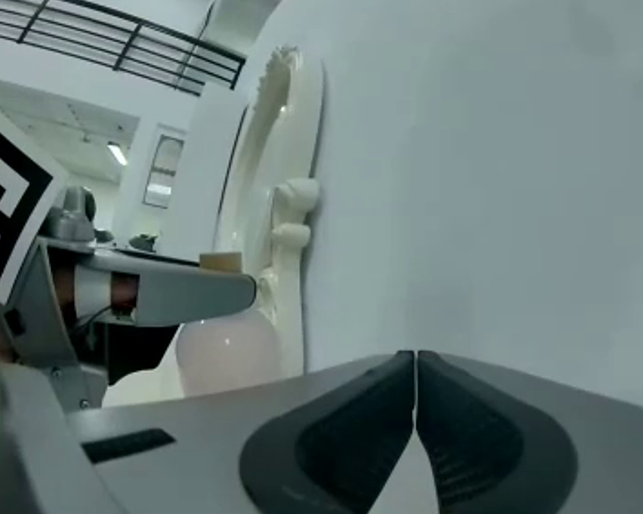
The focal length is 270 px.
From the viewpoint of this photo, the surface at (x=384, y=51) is 0.312m away.
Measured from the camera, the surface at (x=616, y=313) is 0.085m away.
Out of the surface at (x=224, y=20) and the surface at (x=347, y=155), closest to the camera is the surface at (x=347, y=155).
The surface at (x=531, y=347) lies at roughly 0.127m from the camera.
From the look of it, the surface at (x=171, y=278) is 0.153m from the camera.
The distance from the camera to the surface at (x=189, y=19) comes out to 3.867m.
